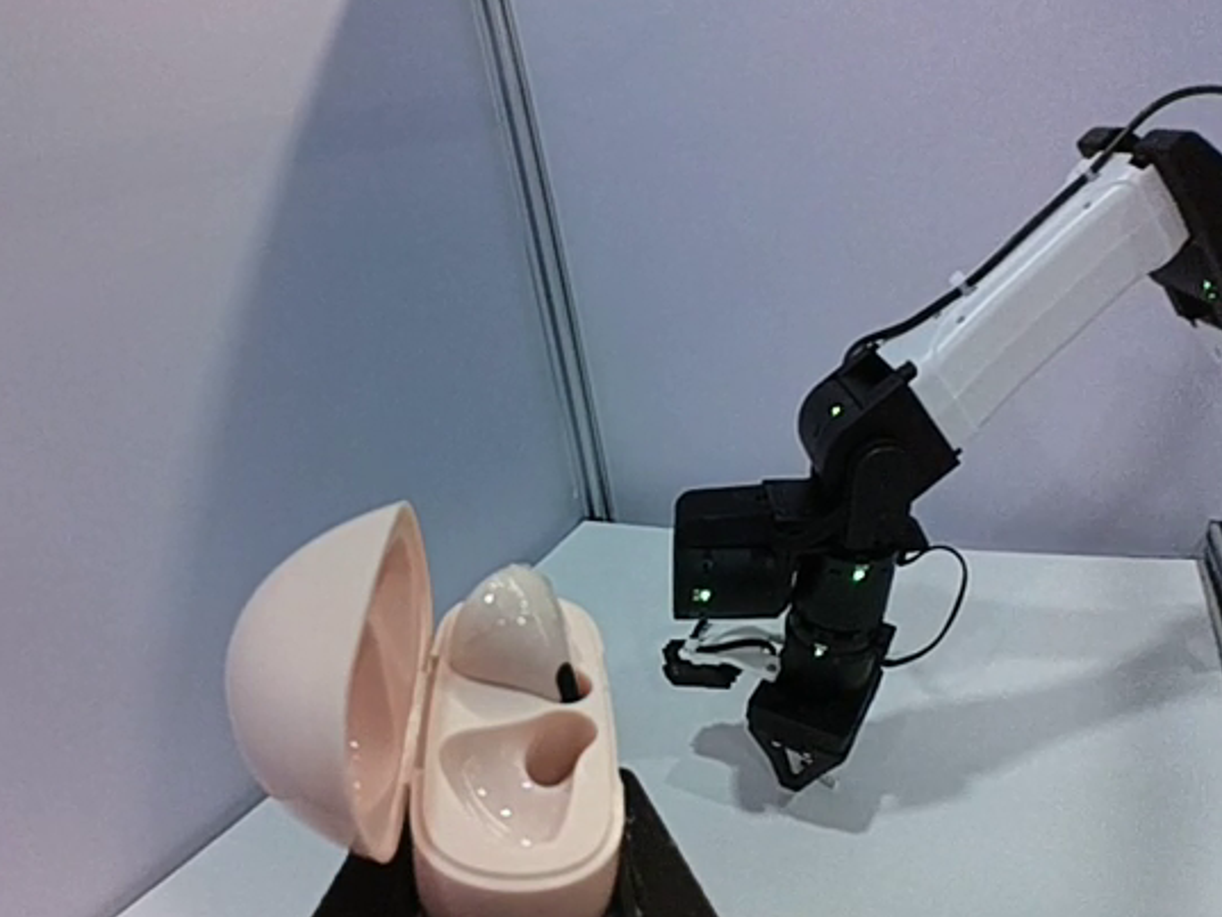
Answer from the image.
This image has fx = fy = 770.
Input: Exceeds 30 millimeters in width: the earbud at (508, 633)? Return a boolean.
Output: False
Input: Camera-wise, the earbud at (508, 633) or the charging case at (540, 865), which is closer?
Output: The charging case.
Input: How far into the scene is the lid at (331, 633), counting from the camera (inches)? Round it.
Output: 3 inches.
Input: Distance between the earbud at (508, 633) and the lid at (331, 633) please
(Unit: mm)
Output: 23 millimeters.
